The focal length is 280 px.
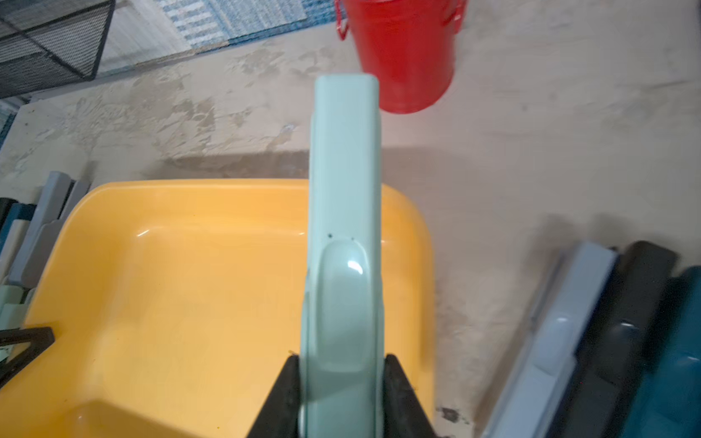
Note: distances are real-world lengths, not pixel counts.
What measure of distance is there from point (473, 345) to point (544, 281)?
0.231ft

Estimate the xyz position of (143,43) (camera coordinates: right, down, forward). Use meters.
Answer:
(-0.334, -0.263, 0.440)

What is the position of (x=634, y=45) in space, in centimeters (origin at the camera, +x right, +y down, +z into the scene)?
(24.8, -14.1, 25.5)

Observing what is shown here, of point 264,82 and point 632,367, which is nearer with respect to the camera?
point 632,367

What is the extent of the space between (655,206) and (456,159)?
14.2 centimetres

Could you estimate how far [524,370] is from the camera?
182mm

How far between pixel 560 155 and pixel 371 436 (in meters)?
0.260

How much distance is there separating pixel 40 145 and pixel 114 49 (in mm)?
202

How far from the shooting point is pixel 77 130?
44.6 centimetres

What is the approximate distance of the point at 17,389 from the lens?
0.242 meters

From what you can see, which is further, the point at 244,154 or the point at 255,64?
the point at 255,64

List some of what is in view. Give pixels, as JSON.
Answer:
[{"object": "mint green pruning pliers", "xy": [343, 212]}]

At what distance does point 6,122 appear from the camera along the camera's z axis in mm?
523

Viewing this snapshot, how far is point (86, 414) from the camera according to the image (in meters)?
0.275

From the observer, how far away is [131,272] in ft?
1.040

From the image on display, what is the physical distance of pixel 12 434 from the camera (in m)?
0.236

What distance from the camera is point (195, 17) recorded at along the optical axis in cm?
39.8

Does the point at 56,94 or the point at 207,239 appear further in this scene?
the point at 56,94
